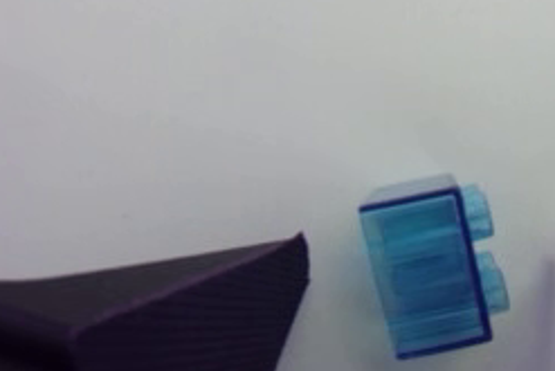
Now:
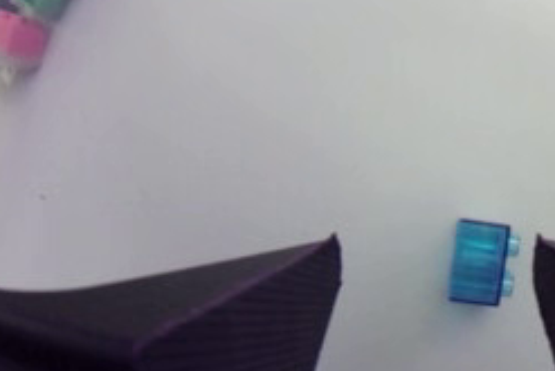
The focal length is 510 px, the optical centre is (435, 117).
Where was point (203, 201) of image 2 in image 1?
[9, 173]
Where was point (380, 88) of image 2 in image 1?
out of view
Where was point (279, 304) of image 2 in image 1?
on the gripper
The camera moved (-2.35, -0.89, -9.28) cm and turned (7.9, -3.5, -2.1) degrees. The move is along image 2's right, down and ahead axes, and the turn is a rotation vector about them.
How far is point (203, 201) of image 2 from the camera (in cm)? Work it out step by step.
In image 1: (9, 173)
Lens distortion: too large to triangulate
Depth by eye ≈ 22.2 cm
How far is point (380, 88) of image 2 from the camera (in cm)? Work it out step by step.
In image 1: out of view, so can't triangulate
Depth by eye ≈ 22.7 cm
